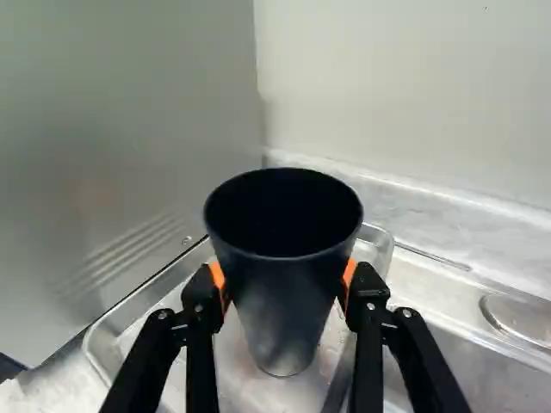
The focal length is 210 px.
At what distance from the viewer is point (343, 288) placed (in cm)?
13.4

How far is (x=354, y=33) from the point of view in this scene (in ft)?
0.85

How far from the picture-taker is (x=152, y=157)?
19.6 cm

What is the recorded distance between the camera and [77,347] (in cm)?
20.3

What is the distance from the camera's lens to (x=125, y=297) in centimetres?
22.0

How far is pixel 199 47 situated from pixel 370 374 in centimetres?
28.7

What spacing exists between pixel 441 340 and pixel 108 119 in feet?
1.25

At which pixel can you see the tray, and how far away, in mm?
[242,386], 180 mm

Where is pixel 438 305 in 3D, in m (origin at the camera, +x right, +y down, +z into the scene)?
(0.189, 0.112, 0.247)

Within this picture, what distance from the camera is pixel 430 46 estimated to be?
0.753ft

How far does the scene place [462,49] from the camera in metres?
0.22

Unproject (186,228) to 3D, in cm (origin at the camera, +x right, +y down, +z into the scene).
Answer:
(-12.2, 1.8, 25.9)

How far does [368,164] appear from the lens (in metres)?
0.33

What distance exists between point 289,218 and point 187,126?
0.15 metres

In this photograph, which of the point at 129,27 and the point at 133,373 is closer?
the point at 133,373

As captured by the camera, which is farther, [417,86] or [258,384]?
[417,86]

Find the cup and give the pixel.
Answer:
[285, 306]

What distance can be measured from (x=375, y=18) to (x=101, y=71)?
0.29 metres
